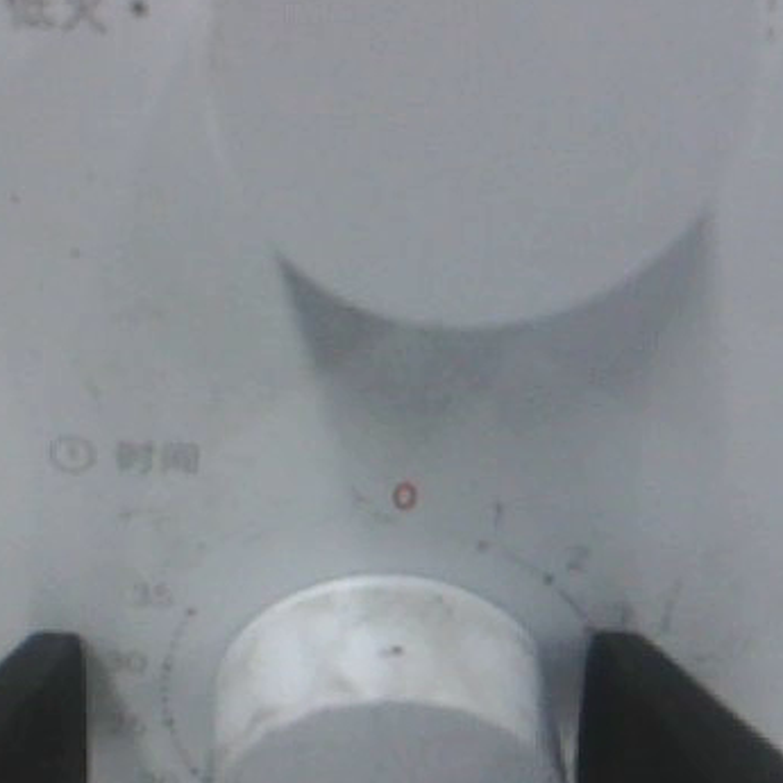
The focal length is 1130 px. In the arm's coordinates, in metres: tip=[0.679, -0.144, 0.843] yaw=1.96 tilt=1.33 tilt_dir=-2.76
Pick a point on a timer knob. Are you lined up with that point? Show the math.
Timer knob: pixel (380, 754)
Spot straight below the gripper: (336, 710)
Error right in the picture ≈ 0.004 m
Error up in the picture ≈ -0.011 m
Picture right, in the arm's axes = (cos(yaw), sin(yaw)) = (cos(1.96), sin(1.96)) = (-0.379, 0.925)
Picture up, in the arm's axes = (-sin(yaw), cos(yaw)) = (-0.925, -0.379)
Move = error right × picture right + error up × picture up = 0.004 × (-0.379, 0.925) + (-0.011) × (-0.925, -0.379) = (0.009, 0.008) m
New position = tip + move = (0.679, -0.144) + (0.009, 0.008) = (0.688, -0.136) m
Distance to move = √(0.009² + 0.008²) = 0.012 m
Lined up (within 0.02 m)? 0.012 < 0.02, so yes
